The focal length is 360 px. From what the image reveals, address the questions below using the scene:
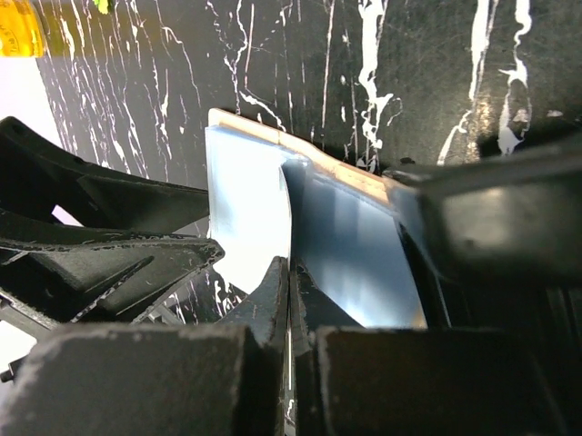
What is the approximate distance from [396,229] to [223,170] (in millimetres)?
107

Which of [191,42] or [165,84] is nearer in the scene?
[191,42]

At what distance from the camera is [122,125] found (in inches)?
12.98

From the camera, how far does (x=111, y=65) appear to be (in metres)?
0.306

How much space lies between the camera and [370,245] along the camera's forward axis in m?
0.139

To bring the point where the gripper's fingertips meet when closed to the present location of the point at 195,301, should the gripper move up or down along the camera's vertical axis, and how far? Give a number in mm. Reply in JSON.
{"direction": "down", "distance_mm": 51}

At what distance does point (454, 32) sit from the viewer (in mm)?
97

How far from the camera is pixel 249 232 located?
0.638 feet

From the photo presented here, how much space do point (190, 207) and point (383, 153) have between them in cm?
13.8

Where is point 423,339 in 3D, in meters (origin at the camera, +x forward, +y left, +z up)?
(0.034, -0.012, -0.011)

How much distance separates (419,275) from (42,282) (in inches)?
6.48

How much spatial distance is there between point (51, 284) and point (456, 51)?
190 millimetres

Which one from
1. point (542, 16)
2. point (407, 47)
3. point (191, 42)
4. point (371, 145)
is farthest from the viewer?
point (191, 42)

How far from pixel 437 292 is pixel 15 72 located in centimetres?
69.7

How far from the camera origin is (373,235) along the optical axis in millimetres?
136

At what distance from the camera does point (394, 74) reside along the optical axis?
11.3cm

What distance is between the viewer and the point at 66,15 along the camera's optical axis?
0.359m

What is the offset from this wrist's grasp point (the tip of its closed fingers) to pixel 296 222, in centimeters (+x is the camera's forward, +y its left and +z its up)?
(2.0, -0.2, 1.9)

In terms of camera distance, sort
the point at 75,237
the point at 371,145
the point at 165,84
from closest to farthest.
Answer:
1. the point at 371,145
2. the point at 75,237
3. the point at 165,84

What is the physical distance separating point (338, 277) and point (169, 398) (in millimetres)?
131

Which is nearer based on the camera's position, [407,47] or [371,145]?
[407,47]

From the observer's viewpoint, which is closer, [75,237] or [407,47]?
[407,47]

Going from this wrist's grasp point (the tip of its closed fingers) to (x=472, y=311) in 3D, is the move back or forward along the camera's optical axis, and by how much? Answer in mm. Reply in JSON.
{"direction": "back", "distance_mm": 42}

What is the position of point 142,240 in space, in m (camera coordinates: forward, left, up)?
(0.170, 0.073, -0.009)

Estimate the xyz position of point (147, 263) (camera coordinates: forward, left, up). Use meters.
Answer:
(0.175, 0.072, -0.021)

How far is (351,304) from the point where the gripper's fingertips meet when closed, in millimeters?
32

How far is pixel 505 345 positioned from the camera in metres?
0.034
